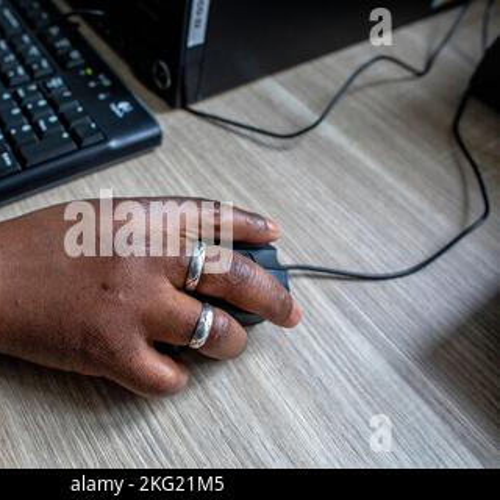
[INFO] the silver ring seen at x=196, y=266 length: 2.6 centimetres
